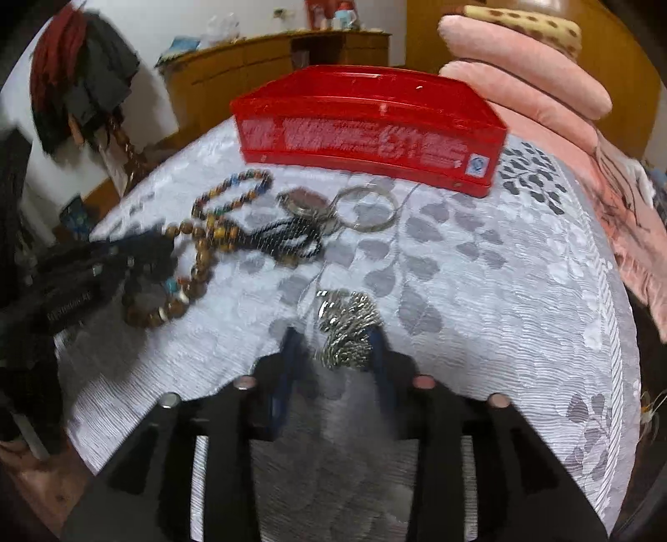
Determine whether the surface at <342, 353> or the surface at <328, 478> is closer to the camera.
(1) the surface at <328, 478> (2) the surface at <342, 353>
(1)
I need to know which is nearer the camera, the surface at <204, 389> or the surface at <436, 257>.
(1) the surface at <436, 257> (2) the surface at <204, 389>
(2)
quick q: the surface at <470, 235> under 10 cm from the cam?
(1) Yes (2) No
(2)
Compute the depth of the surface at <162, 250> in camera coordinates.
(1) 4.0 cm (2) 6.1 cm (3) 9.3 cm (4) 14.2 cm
(4)
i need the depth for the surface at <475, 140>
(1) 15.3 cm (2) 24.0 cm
(1)
